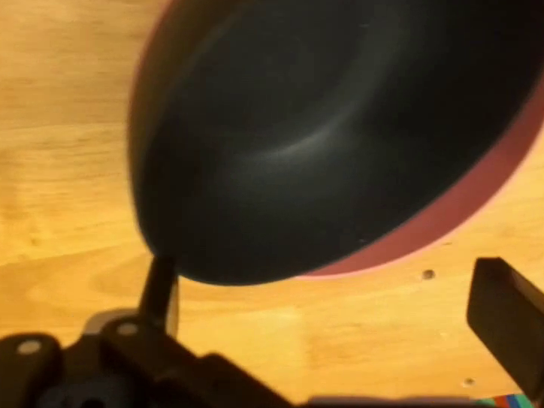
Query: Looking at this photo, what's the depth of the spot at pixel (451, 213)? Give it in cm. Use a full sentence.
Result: The spot at pixel (451, 213) lies at roughly 26.8 cm from the camera.
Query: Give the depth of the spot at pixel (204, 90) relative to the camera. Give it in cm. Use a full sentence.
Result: The range from the camera to the spot at pixel (204, 90) is 26.9 cm.
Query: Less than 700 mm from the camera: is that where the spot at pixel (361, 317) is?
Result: yes
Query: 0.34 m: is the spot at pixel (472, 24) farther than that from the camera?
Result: no
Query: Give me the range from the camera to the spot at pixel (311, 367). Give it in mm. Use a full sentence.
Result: Looking through the camera, the spot at pixel (311, 367) is about 421 mm away.
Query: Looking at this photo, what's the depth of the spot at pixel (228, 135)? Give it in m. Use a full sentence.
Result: The camera sees the spot at pixel (228, 135) at a depth of 0.284 m.
